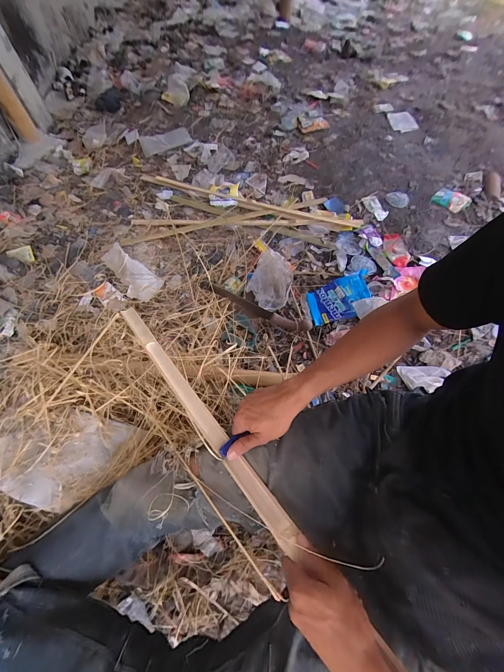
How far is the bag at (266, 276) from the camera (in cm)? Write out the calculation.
Endpoints: (283, 256), (260, 306)
Physical size: about 18.6 cm
Size in pixels = sqrt((283 - 260)^2 + (306 - 256)^2) = 55 px
Focal length: about 280 px
Depth = focal length * physical size / size in pixels = 280 * 18.6 / 55 = 94.7 cm
